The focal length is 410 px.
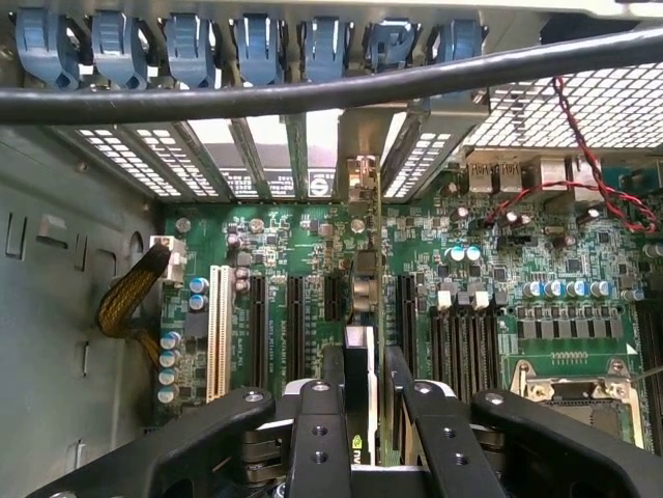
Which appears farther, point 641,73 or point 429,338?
point 429,338

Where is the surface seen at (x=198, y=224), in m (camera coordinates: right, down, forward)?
(-0.076, -0.017, 0.234)

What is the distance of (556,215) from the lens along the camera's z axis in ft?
0.80

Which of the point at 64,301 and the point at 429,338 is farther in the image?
the point at 429,338

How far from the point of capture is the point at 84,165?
163mm

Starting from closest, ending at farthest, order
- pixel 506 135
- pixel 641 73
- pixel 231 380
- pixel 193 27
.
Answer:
pixel 193 27 < pixel 641 73 < pixel 506 135 < pixel 231 380

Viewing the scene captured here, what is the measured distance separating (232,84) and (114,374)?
144mm

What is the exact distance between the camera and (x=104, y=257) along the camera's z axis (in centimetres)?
18.2

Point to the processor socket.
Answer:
(579, 388)

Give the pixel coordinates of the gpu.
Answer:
(362, 286)

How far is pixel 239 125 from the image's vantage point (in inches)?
5.57

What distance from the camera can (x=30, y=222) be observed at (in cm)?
13.3

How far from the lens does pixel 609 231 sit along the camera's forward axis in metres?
0.24

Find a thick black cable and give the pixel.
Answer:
[312,93]

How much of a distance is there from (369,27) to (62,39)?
0.288 ft

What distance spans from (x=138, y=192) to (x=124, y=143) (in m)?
0.06

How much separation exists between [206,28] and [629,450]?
144 mm

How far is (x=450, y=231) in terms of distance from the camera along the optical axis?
24.0 cm

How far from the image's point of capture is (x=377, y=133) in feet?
0.48

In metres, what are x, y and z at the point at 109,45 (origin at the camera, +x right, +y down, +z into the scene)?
(-0.062, -0.058, 0.113)
